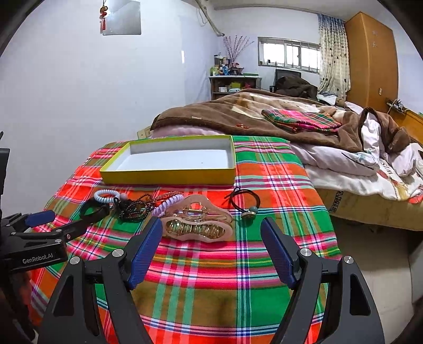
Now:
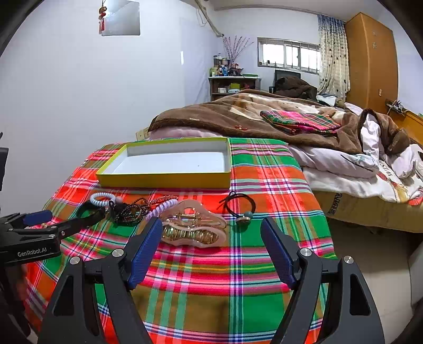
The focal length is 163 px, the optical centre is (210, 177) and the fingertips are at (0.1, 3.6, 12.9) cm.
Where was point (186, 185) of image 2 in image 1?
[190, 181]
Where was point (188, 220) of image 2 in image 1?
[195, 214]
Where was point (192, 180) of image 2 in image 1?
[197, 176]
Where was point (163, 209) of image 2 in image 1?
[169, 204]
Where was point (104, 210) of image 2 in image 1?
[108, 207]
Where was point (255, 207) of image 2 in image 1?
[259, 202]
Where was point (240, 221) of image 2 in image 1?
[245, 216]
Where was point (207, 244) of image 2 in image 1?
[214, 238]
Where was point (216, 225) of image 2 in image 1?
[222, 220]
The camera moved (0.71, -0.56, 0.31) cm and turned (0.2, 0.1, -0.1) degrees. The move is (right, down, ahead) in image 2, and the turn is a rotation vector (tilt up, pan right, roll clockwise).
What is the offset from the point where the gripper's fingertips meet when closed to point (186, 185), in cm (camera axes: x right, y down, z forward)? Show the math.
Match in image 1: (190, 181)
Lens distortion: small
With the camera's turn undone = (190, 181) rotated by (-0.2, -0.1, 0.1) degrees = (190, 182)
Disparity in x = 190 - 186 = 4 px, too small to triangulate
Depth by eye ≈ 27.9 cm
Right of the camera = (x - centre x) × depth / focal length = (186 - 210) × 27.9 / 163 = -4.1 cm
Down from the camera = (y - centre y) × depth / focal length = (185 - 177) × 27.9 / 163 = 1.4 cm
Offset = (right, down, depth) - fingertips = (-4.1, 1.4, 27.9) - (0.1, 3.6, 12.9) = (-4.2, -2.2, 15.0) cm
Between the fingers? no
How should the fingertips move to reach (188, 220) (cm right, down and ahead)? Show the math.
Match in image 1: (195, 214)
Lens distortion: small
With the camera's turn undone = (195, 214) rotated by (-0.2, -0.1, 0.1) degrees = (195, 215)
Disparity in x = 195 - 188 = 7 px, too small to triangulate
Depth by eye ≈ 18.0 cm
Right of the camera ≈ -2.5 cm
Down from the camera ≈ 4.9 cm
Offset = (right, down, depth) - fingertips = (-2.5, 4.9, 18.0) - (0.1, 3.6, 12.9) = (-2.6, 1.3, 5.1) cm
Between the fingers? no
